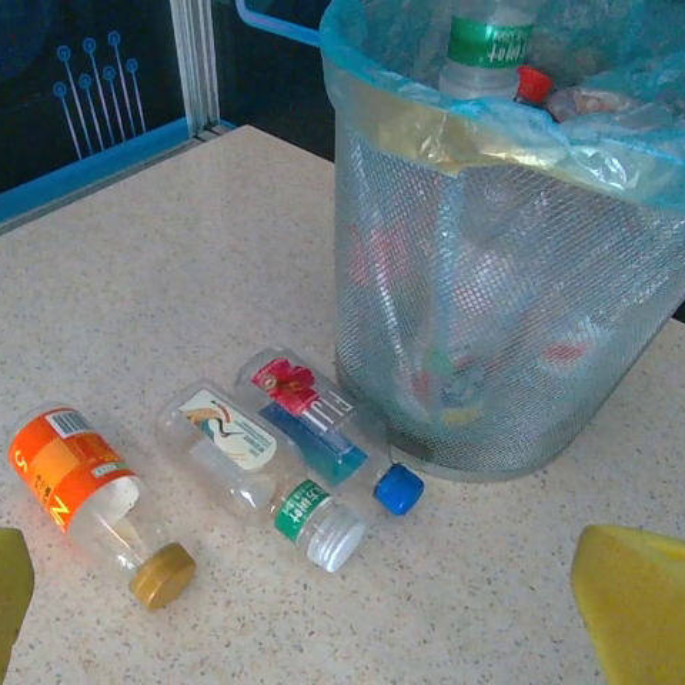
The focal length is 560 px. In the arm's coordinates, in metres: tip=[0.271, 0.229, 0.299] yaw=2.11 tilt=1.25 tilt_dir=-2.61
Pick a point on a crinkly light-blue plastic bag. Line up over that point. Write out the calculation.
Crinkly light-blue plastic bag: pixel (632, 136)
Where the gripper would land: below the picture
Error right in the picture: about 0.122 m
Error up in the picture: about 0.157 m
Picture right, in the arm's axes = (cos(yaw), sin(yaw)) = (cos(2.11), sin(2.11)) = (-0.513, 0.858)
Picture up, in the arm's axes = (-sin(yaw), cos(yaw)) = (-0.858, -0.513)
Move = error right * picture right + error up * picture up = 0.122 * (-0.513, 0.858) + 0.157 * (-0.858, -0.513) = (-0.197, 0.024) m
Target = tip + move = (0.271, 0.229) + (-0.197, 0.024) = (0.074, 0.253) m
Distance to move = sqrt((-0.197)^2 + 0.024^2) = 0.198 m
Lined up already (within 0.02 m)? 0.198 >= 0.02, so no
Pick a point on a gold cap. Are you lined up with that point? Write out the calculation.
Gold cap: pixel (163, 577)
Where the gripper would land: below the picture
Error right in the picture: about -0.077 m
Error up in the picture: about 0.100 m
Picture right, in the arm's axes = (cos(yaw), sin(yaw)) = (cos(2.11), sin(2.11)) = (-0.513, 0.858)
Picture up, in the arm's axes = (-sin(yaw), cos(yaw)) = (-0.858, -0.513)
Move = error right * picture right + error up * picture up = -0.077 * (-0.513, 0.858) + 0.100 * (-0.858, -0.513) = (-0.046, -0.117) m
Target = tip + move = (0.271, 0.229) + (-0.046, -0.117) = (0.225, 0.112) m
Distance to move = sqrt((-0.046)^2 + (-0.117)^2) = 0.126 m
Lined up (within 0.02 m)? 0.126 >= 0.02, so no
